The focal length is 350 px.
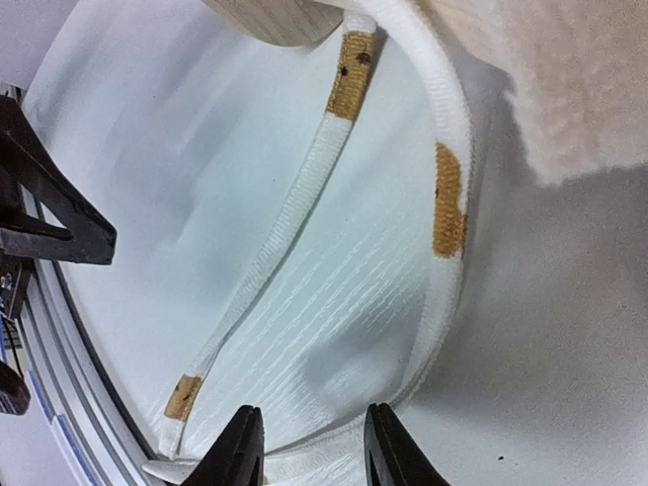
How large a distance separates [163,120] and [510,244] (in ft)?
0.531

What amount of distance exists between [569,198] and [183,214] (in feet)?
0.477

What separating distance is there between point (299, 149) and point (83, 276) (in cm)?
15.8

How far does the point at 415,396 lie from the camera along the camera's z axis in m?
0.098

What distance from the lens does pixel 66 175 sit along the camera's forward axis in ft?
0.667

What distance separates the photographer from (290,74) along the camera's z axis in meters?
0.127

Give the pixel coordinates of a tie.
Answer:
[305, 469]

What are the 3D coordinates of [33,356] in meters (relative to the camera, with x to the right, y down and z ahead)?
(-0.215, 0.086, 0.194)

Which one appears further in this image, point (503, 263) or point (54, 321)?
point (54, 321)

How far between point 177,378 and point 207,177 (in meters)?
0.089

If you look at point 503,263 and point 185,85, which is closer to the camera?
point 503,263

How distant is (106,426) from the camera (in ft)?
0.481

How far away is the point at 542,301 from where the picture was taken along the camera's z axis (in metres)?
0.085

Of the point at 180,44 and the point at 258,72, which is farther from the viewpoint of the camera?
the point at 180,44

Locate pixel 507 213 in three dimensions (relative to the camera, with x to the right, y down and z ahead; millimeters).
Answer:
(56, -9, 91)

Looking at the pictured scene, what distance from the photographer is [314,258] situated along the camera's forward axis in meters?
0.116

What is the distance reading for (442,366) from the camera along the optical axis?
0.096 meters

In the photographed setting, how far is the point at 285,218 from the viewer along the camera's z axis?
12.2 centimetres
